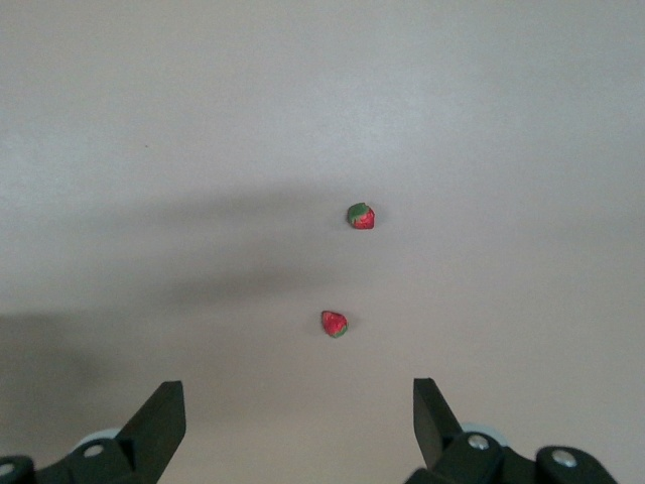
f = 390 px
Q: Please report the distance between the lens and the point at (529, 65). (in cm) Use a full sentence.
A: The estimated depth of the point at (529, 65) from the camera is 47.2 cm.
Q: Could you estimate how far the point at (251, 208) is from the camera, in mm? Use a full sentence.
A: Relative to the camera, the point at (251, 208) sits at a depth of 497 mm.
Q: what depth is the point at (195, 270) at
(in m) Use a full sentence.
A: The estimated depth of the point at (195, 270) from the camera is 0.512 m.
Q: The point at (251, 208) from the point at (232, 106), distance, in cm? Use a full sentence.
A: A string stretched from the point at (251, 208) to the point at (232, 106) would measure 12.5 cm.
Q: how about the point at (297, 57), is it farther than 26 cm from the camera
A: Yes.
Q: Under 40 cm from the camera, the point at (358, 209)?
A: No.
